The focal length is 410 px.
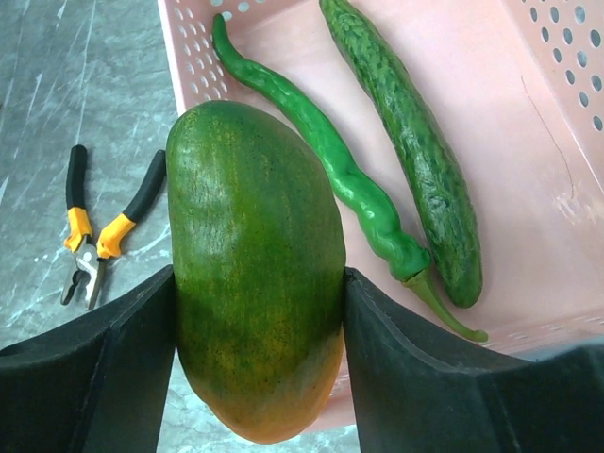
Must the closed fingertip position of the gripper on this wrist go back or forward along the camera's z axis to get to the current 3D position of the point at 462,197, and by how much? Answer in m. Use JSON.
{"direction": "forward", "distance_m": 0.078}

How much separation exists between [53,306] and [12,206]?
0.374 feet

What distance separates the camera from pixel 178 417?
0.270 meters

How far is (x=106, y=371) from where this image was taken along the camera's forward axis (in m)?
0.078

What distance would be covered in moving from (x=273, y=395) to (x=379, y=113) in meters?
0.191

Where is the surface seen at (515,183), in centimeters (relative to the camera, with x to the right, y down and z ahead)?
(12.3, -2.5, 24.3)

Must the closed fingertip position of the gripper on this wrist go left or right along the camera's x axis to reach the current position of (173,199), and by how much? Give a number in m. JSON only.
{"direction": "left", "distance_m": 0.023}

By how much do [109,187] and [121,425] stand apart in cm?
28.7

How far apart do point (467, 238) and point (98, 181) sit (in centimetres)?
29.0

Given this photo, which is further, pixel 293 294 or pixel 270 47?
pixel 270 47

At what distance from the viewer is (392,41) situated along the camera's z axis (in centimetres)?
28.5

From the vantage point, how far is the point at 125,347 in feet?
0.290

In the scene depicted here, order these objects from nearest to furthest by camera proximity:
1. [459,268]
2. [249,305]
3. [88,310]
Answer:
[249,305] → [459,268] → [88,310]

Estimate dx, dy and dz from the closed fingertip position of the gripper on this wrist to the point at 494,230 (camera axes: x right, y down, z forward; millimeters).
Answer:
(124, -16, 91)

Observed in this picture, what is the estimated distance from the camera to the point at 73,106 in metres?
0.369

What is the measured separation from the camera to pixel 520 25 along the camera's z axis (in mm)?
258

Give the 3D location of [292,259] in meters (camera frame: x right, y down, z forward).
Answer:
(-0.003, 0.009, 0.114)

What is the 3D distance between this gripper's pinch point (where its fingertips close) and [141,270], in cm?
19.1

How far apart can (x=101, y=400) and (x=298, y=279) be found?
57 mm

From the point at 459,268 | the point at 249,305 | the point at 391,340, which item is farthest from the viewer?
the point at 459,268

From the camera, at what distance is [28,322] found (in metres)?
0.326

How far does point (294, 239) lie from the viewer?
0.114 metres

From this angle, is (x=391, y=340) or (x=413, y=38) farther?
(x=413, y=38)

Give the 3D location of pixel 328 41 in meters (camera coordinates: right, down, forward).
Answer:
(0.019, -0.135, 0.299)

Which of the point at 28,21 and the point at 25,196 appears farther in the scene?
the point at 28,21

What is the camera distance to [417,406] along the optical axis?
0.068 metres

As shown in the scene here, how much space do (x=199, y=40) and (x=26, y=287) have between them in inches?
9.93
